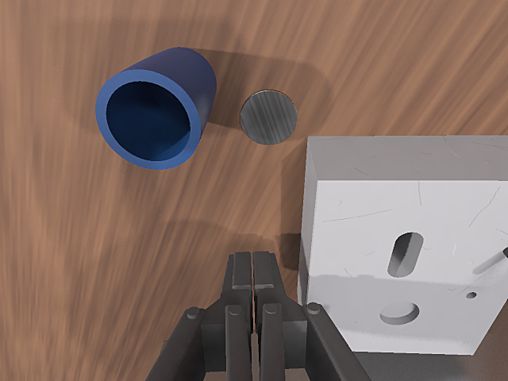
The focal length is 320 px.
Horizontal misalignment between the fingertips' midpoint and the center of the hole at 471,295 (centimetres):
10 cm
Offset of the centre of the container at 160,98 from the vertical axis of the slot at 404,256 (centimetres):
11 cm
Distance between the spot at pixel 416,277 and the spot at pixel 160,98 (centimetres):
13 cm
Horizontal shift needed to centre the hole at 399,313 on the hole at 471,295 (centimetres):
3 cm
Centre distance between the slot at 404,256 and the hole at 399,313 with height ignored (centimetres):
4 cm
